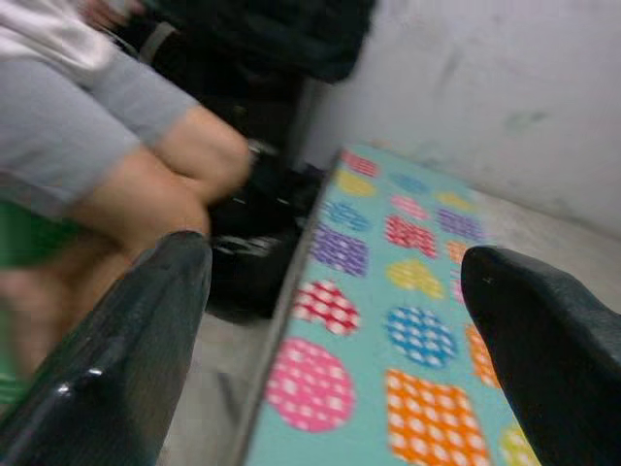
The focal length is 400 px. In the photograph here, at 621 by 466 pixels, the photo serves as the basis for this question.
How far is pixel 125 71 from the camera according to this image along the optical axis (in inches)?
26.92

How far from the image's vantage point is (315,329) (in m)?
0.583

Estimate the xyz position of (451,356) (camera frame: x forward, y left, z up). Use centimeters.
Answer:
(62.9, -22.2, -19.6)

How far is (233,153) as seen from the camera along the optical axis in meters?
0.756

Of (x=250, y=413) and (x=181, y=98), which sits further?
(x=181, y=98)

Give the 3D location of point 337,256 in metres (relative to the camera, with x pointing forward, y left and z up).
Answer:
(0.757, -0.047, -0.044)

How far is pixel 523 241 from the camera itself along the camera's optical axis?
1.140 meters

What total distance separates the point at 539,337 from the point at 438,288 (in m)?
0.744

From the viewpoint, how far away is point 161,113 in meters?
0.709

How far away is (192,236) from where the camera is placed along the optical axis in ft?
0.309

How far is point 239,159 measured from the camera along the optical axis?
2.495 feet

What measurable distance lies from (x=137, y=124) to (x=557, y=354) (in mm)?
750

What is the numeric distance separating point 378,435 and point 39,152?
1.813 feet

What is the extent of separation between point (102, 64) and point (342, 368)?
2.030 ft

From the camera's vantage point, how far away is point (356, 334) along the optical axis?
60.2 centimetres

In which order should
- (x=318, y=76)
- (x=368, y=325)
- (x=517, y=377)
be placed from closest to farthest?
(x=517, y=377), (x=368, y=325), (x=318, y=76)

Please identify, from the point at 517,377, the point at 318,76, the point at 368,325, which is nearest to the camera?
the point at 517,377

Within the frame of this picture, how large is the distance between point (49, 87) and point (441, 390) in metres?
0.680

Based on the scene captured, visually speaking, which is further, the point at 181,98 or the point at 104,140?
the point at 181,98

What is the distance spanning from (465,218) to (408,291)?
1.603ft

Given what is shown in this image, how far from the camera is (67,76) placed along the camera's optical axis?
1.941 ft

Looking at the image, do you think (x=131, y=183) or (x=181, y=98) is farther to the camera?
(x=181, y=98)

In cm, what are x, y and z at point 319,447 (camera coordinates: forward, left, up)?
(43.5, -0.8, -23.5)
